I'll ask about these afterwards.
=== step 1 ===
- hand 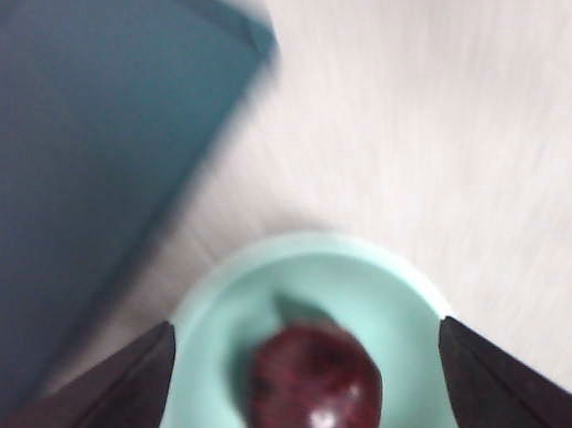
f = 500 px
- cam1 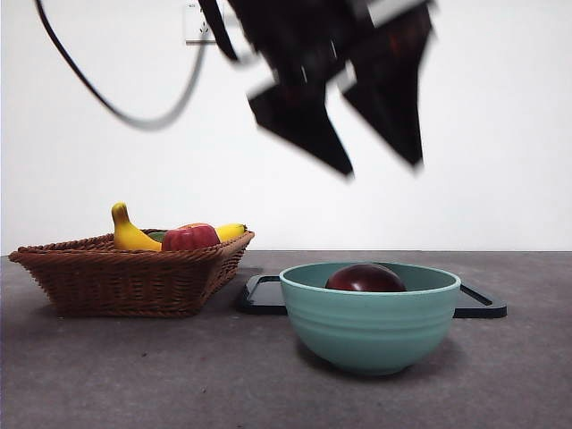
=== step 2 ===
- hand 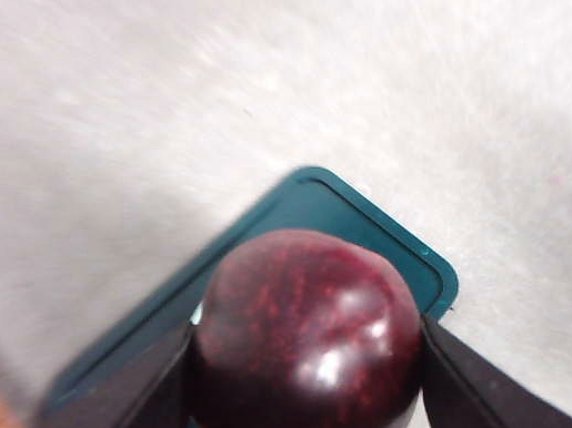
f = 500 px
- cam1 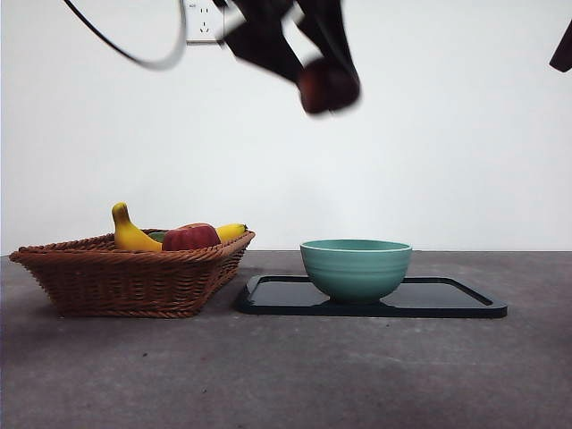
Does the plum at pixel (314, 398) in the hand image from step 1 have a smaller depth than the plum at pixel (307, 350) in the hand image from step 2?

no

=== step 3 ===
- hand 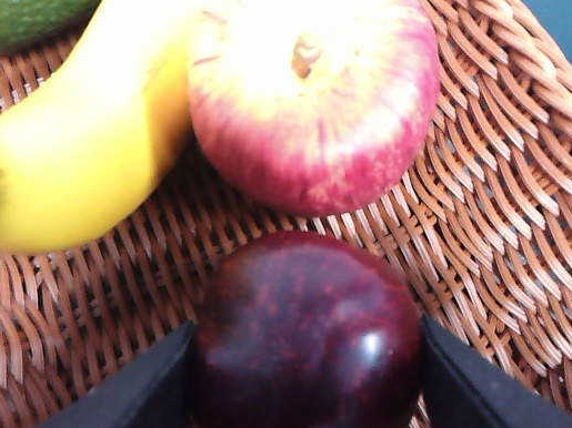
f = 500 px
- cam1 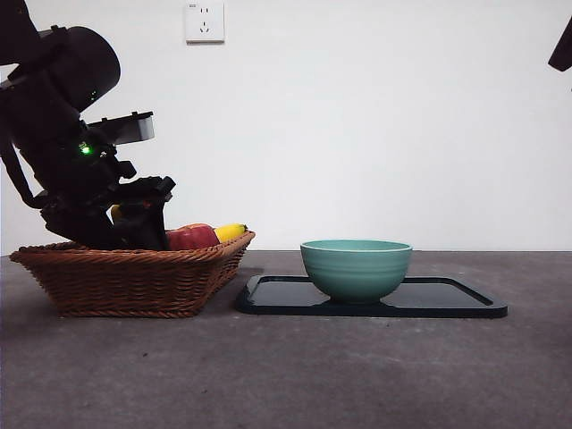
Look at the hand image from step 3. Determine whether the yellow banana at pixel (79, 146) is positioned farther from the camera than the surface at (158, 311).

no

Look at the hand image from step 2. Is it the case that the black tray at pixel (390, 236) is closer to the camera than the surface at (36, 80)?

yes

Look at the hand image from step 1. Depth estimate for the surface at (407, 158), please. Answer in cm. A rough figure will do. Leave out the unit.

27

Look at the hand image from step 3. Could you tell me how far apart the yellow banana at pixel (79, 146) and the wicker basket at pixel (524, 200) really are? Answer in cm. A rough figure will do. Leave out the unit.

12

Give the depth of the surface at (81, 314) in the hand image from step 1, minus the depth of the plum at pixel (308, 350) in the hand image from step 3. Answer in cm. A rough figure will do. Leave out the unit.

15

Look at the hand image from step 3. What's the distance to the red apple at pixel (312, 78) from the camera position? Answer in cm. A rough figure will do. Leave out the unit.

12

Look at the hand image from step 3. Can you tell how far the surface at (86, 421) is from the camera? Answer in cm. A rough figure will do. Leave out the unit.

8

